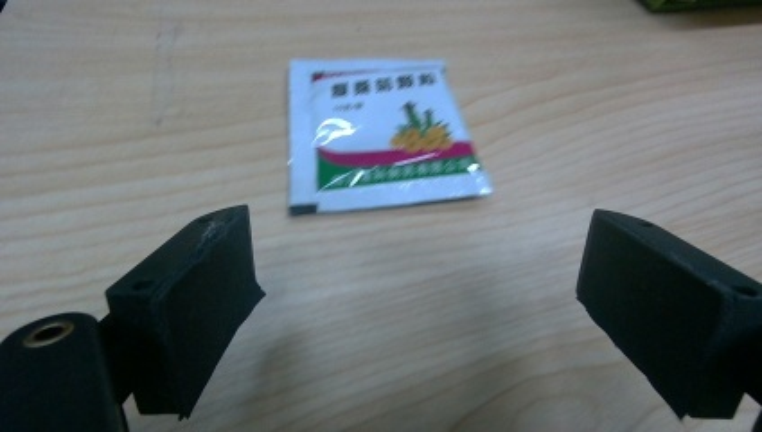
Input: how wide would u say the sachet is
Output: 0.069 metres
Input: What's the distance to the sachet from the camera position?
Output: 0.148 metres
